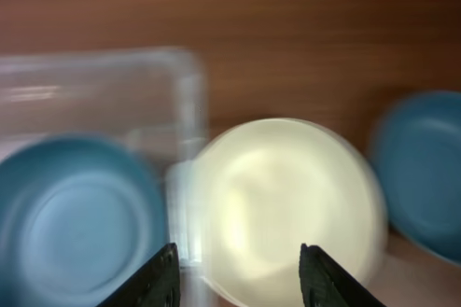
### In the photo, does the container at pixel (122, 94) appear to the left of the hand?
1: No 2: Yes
2

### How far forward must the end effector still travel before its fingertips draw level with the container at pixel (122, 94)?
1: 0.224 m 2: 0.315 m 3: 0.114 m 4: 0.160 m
2

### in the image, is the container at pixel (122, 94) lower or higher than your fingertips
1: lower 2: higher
2

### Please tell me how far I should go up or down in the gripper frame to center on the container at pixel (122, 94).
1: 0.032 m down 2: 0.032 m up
1

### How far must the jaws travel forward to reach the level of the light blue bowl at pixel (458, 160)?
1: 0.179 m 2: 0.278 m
2

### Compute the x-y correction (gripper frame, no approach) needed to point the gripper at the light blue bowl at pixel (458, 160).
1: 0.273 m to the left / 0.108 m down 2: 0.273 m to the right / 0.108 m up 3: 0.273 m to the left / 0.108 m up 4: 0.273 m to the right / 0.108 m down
4

